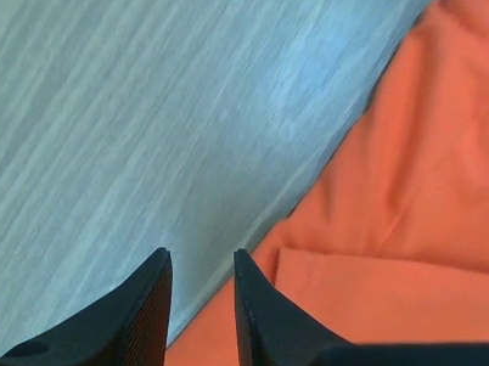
Tell me how far the end effector's fingertips are from the cloth @ (x=450, y=224). No need to be exact. 11 centimetres
